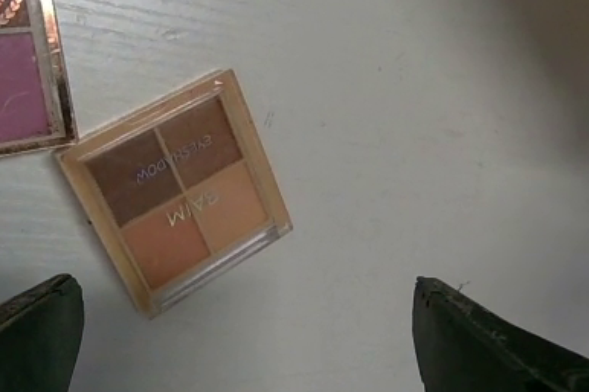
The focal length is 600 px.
How far must the jaws travel forward to reach the level of the slim eyeshadow palette @ 174,185?
[A] 120 mm [B] 65 mm [C] 35 mm [D] 19 mm
-> [B]
Which way, and how far, should the hand shift sideways to be centered on the slim eyeshadow palette @ 174,185?
[A] right: 28 mm [B] left: 28 mm
-> [B]
